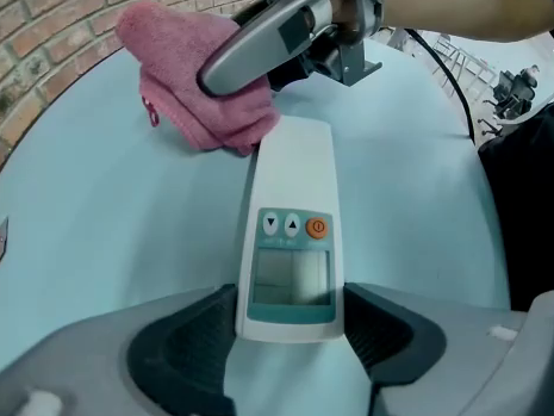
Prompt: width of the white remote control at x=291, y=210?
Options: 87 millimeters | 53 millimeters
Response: 53 millimeters

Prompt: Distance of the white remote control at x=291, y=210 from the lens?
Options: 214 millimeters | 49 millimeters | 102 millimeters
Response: 102 millimeters

